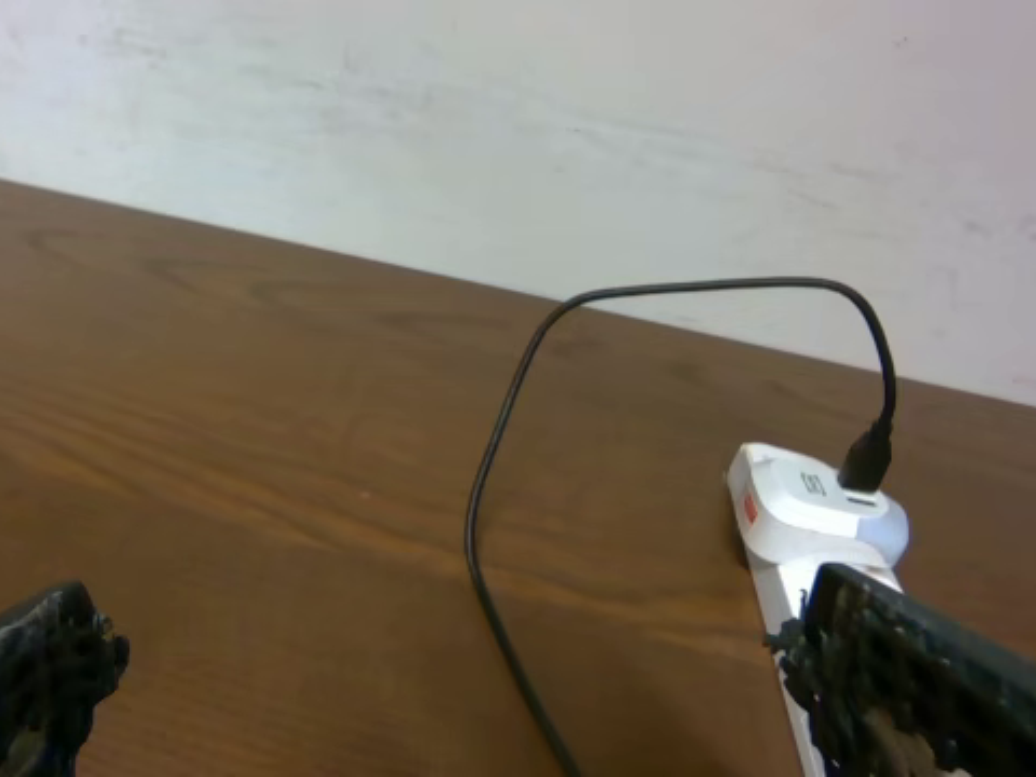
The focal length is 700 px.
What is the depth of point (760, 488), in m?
0.334
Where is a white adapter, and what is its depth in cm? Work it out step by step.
Position in the image: (814, 525)
Edges: (744, 543), (892, 502)
Size in the image = sqrt((892 - 744)^2 + (543 - 502)^2) = 154 px
True size: about 7.1 cm
Depth = focal length * true size / size in the image = 700 * 7.1 / 154 = 32.3 cm
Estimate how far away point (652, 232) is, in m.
0.556
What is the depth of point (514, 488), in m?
0.377
